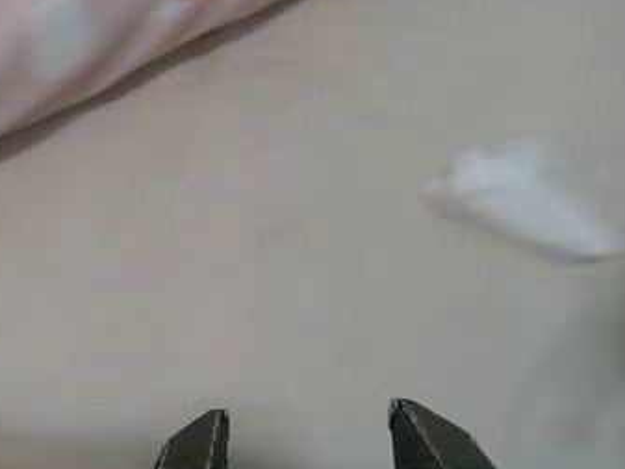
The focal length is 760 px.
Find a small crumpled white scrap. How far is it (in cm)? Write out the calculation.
Position in the image: (523, 197)
Edges: (451, 160), (622, 231)
Apparent size = √((622 - 451)² + (231 - 160)²) = 185 px
Actual size ≈ 8.4 cm
Distance = focal length · actual size / apparent size = 760 · 8.4 / 185 = 34.5 cm
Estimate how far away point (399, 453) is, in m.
0.107
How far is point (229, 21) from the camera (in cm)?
42.0
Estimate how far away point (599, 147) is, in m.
0.354
